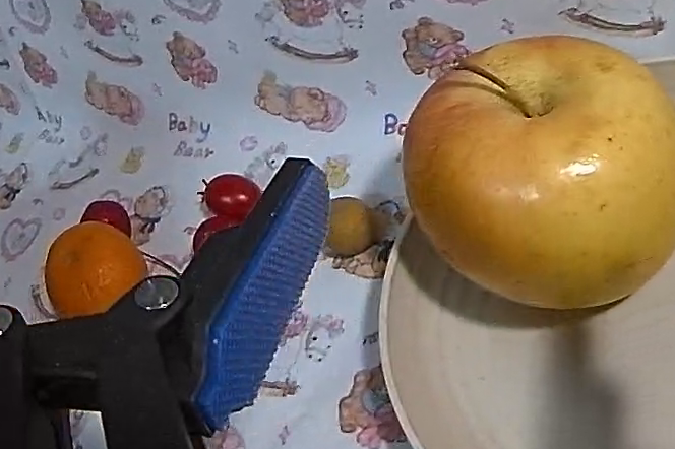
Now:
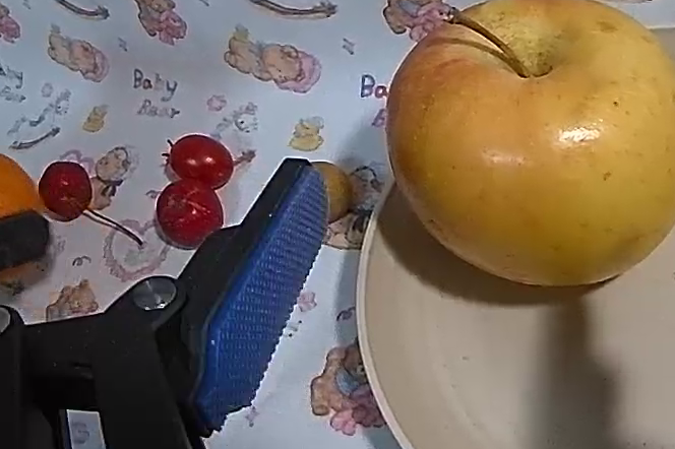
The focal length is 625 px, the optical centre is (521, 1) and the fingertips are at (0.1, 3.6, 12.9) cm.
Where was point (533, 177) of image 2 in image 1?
[534, 209]
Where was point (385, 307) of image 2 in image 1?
[406, 331]
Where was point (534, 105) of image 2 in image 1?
[533, 143]
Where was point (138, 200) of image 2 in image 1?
[176, 236]
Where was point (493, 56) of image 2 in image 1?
[499, 97]
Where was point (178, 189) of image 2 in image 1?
[213, 225]
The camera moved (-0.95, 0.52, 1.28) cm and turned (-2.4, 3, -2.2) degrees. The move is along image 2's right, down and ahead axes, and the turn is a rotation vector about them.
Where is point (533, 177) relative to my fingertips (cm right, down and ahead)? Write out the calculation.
Match in image 1: (534, 209)
Lens distortion: small
Corrected for the turn = (534, 209) rotated by (2.4, -3, 2.2) degrees = (494, 180)
Parallax in x = 494 - 533 = -39 px
Pixels from centre = 494 - 521 = -27 px
Depth = (focal length * move right - pixels from centre * move ahead) / parallax = (625 * (-0.95) - (-27) * 1.28) / (-39) = (-593.75 - (-34.56)) / (-39) = -559.19 / (-39) = 14.3 cm
Right of the camera = (x - centre x) * depth / focal length = (533 - 521) * 14.3 / 625 = 0.3 cm
Down from the camera = (y - centre y) * depth / focal length = (177 - 1) * 14.3 / 625 = 4.0 cm
Offset = (right, down, depth) - fingertips = (0.3, 4.0, 14.3) - (0.1, 3.6, 12.9) = (0.2, 0.4, 1.4) cm
Would the fingertips close on that exact spot? maybe
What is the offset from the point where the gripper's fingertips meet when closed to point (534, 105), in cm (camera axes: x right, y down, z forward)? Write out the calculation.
Match in image 1: (533, 143)
Lens distortion: small
Corrected for the turn = (533, 143) rotated by (2.4, -3, 2.2) degrees = (495, 116)
Parallax in x = 495 - 534 = -39 px
Pixels from centre = 495 - 521 = -26 px
Depth = (focal length * move right - pixels from centre * move ahead) / parallax = (625 * (-0.95) - (-26) * 1.28) / (-39) = (-593.75 - (-33.28)) / (-39) = -560.47 / (-39) = 14.4 cm
Right of the camera = (x - centre x) * depth / focal length = (534 - 521) * 14.4 / 625 = 0.3 cm
Down from the camera = (y - centre y) * depth / focal length = (105 - 1) * 14.4 / 625 = 2.4 cm
Offset = (right, down, depth) - fingertips = (0.3, 2.4, 14.4) - (0.1, 3.6, 12.9) = (0.2, -1.2, 1.5) cm
Would the fingertips close on that exact spot? no
